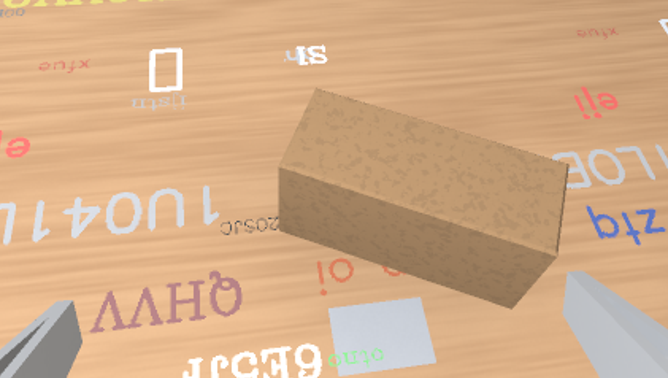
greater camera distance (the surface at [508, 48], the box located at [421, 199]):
surface at [508, 48]
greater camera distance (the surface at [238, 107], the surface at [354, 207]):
surface at [238, 107]
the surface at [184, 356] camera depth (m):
0.15
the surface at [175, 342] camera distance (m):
0.16
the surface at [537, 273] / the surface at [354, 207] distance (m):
0.05
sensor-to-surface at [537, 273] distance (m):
0.15
